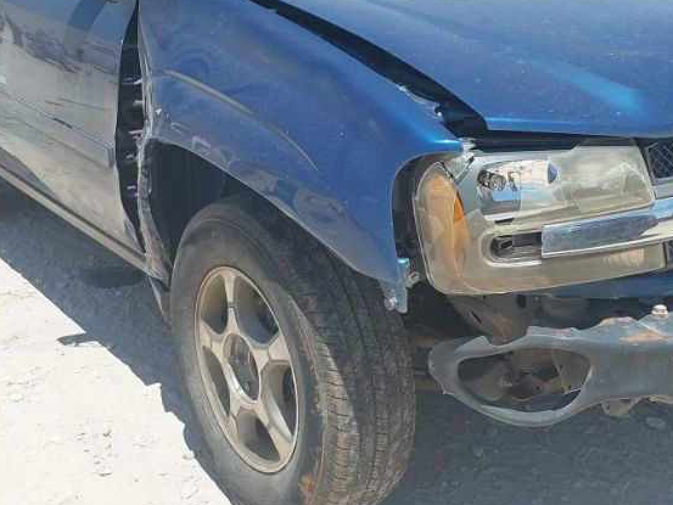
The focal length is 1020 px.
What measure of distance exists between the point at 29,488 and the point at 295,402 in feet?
3.21

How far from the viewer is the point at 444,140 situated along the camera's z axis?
7.04 ft

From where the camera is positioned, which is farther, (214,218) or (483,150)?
(214,218)

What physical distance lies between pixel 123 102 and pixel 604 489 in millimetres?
1890

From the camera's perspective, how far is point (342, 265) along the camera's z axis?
2.52m

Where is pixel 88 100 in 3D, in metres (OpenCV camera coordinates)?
(-0.80, -0.49, 3.30)

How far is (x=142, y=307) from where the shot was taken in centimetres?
448

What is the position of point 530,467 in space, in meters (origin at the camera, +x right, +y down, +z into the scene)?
(0.62, 0.68, 3.24)

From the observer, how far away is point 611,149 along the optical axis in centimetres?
222

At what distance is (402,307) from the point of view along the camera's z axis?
7.44ft

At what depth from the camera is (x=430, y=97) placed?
227cm

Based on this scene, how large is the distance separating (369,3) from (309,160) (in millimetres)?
538

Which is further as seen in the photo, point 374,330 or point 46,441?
point 46,441

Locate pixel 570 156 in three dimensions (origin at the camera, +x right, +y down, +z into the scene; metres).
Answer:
(0.51, -0.21, 2.20)

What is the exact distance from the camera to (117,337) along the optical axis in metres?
4.20

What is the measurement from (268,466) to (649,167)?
4.44 feet

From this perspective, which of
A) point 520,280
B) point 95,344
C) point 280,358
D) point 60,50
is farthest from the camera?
point 95,344

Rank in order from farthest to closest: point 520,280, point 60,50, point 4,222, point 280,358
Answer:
point 4,222 > point 60,50 > point 280,358 > point 520,280

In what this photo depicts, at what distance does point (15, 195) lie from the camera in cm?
601

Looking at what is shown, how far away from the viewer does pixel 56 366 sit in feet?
13.1

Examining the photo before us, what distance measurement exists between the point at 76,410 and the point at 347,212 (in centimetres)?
179

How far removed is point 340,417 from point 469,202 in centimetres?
69

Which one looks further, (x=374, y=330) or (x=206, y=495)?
(x=206, y=495)
